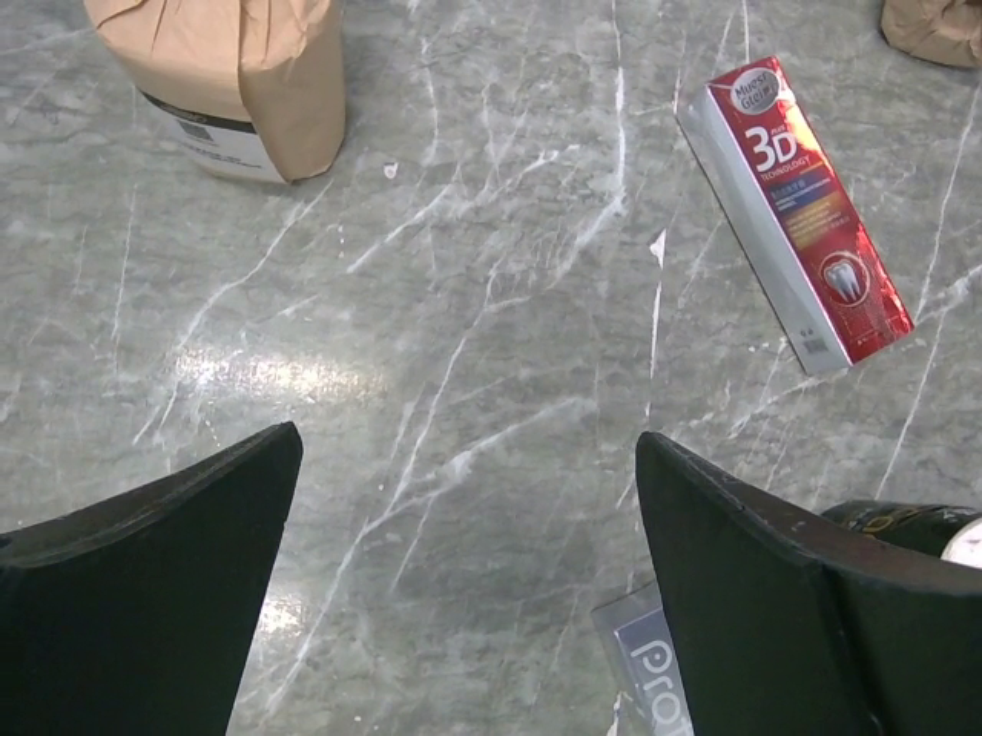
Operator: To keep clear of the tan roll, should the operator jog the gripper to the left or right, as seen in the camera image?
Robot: Right.
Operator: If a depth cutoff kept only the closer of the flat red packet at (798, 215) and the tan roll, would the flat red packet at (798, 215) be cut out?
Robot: Yes.
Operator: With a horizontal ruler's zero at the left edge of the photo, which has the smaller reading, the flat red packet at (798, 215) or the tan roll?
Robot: The tan roll.
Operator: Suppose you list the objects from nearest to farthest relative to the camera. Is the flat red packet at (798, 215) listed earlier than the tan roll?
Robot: No.
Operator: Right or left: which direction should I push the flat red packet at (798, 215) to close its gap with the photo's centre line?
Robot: Left.
